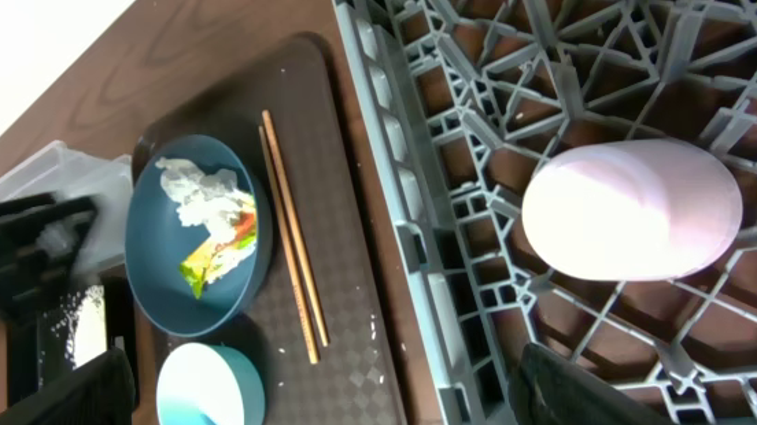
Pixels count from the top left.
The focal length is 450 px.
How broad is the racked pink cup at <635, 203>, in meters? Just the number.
0.058
